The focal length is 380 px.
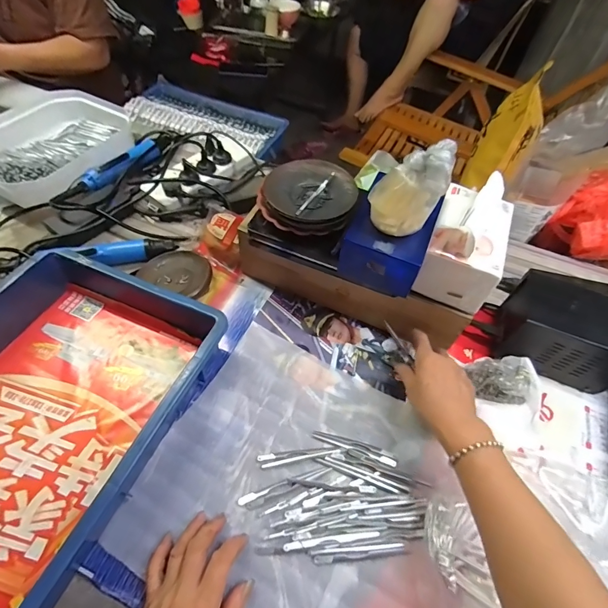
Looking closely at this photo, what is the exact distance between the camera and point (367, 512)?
16.56 inches

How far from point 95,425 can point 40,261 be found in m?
0.236

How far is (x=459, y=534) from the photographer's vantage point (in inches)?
16.10

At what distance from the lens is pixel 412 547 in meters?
0.408

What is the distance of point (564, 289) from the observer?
0.501 metres

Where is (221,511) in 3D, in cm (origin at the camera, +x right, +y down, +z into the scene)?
(-9.2, 22.9, 41.6)

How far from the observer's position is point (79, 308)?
0.552 meters

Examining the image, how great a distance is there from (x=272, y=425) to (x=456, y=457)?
0.716 ft

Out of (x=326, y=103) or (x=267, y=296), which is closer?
(x=267, y=296)

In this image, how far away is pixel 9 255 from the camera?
0.605m

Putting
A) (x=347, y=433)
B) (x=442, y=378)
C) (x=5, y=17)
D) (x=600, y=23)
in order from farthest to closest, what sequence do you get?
(x=600, y=23)
(x=5, y=17)
(x=347, y=433)
(x=442, y=378)

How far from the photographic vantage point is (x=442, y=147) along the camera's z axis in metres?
0.367

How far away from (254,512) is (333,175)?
0.422 metres

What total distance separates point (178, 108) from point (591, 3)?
1.454 metres

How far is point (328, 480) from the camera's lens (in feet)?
1.444

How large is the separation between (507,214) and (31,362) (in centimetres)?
65.5

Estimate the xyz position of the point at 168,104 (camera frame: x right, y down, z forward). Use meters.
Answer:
(-0.402, -0.594, 1.119)

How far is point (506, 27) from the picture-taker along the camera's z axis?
1523mm

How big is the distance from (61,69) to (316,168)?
90.1 centimetres

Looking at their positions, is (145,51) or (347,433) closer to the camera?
(347,433)

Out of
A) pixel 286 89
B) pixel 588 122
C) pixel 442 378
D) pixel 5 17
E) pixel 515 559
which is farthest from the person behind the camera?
pixel 286 89

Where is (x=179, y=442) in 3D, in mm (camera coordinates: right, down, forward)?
(-149, 167, 453)

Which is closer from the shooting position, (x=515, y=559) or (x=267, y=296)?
(x=515, y=559)
